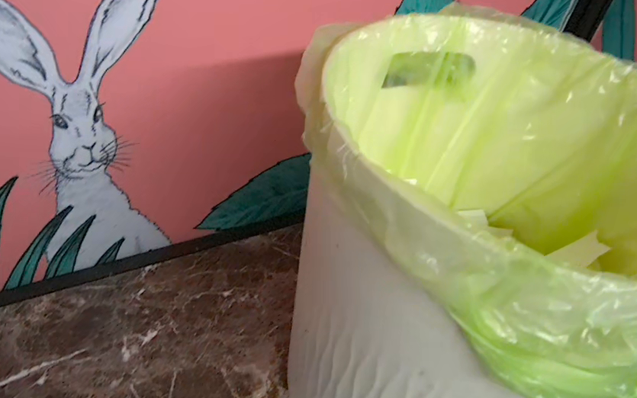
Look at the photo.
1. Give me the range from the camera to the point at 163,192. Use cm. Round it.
~58 centimeters
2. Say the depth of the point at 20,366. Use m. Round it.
~0.45 meters
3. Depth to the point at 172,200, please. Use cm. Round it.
~59 centimeters
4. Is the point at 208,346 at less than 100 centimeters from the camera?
yes
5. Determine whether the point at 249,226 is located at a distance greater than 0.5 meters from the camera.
yes
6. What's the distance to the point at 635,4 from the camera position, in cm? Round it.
~72 centimeters
